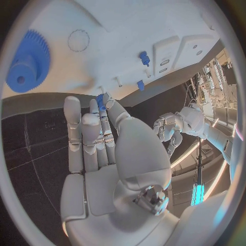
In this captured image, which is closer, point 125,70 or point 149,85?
point 125,70

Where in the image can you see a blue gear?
(25,64)

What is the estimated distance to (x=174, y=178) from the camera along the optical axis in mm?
2091

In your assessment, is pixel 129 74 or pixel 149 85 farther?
pixel 149 85

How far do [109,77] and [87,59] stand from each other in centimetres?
6.4

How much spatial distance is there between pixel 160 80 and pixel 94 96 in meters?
0.273

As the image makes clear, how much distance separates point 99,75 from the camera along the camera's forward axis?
11.3cm

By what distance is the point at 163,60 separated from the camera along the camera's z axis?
11.0cm

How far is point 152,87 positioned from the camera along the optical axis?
0.318m

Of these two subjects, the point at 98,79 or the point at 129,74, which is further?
the point at 129,74

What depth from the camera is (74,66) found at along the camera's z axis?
0.069 m

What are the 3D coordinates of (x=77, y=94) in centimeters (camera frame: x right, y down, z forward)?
(-9.8, -5.0, 13.5)

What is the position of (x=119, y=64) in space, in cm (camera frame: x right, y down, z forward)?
(-0.2, -8.3, 10.7)

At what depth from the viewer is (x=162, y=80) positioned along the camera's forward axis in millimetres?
257

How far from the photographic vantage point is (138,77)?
0.571 ft

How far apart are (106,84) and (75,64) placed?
0.089 m

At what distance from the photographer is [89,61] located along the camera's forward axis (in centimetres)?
7.5

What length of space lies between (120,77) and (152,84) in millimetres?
198
